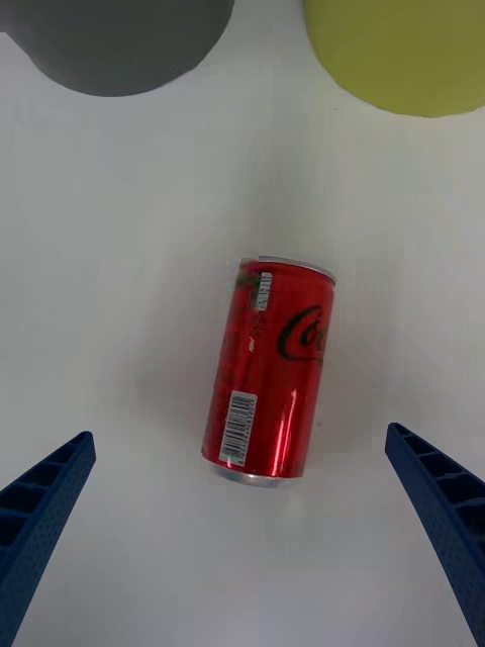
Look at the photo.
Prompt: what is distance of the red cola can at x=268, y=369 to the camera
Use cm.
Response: around 18.0 cm

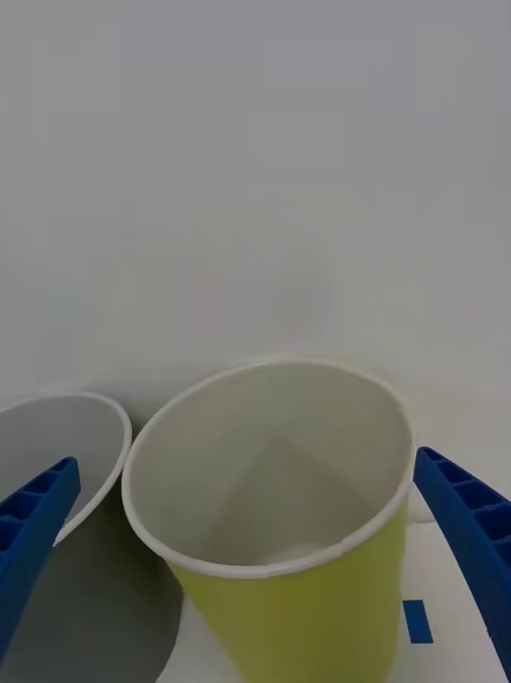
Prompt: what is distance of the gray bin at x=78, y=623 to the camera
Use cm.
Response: around 32.2 cm

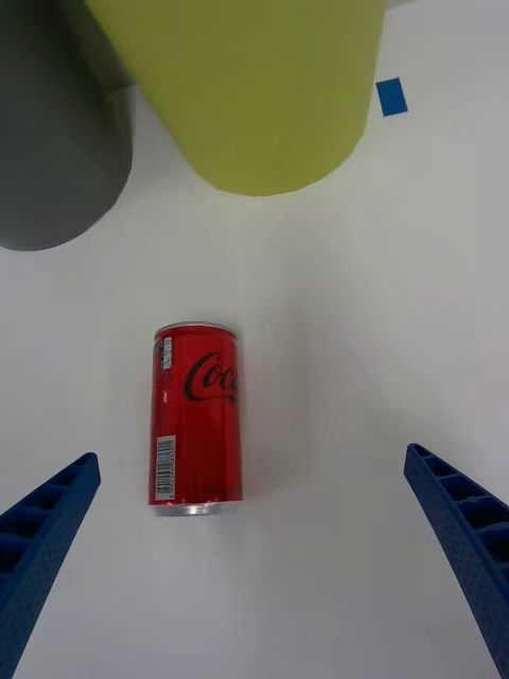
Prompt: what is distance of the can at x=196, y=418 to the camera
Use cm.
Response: around 22.4 cm

